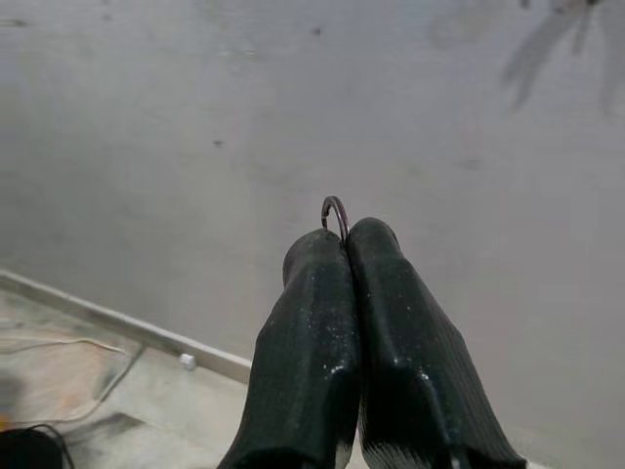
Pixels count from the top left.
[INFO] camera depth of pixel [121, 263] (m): 0.93
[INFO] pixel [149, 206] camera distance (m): 0.83
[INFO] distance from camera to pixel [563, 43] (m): 0.41
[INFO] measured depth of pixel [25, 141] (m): 0.87
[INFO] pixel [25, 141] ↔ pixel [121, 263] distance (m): 0.34
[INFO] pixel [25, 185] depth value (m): 0.93
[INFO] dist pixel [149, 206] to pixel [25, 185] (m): 0.35
